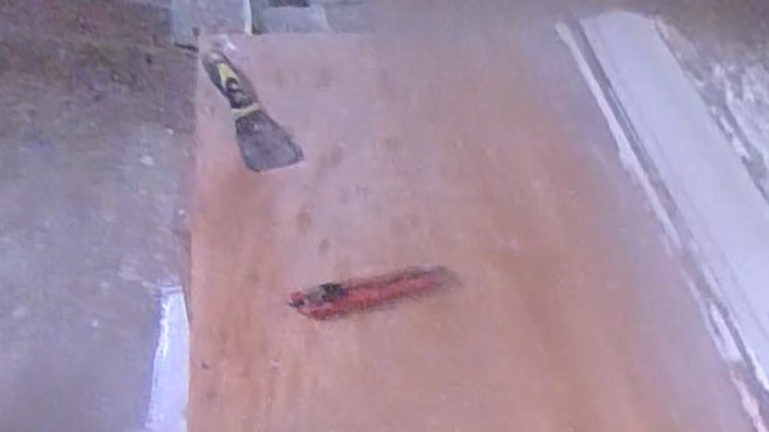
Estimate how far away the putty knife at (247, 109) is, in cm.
88.3
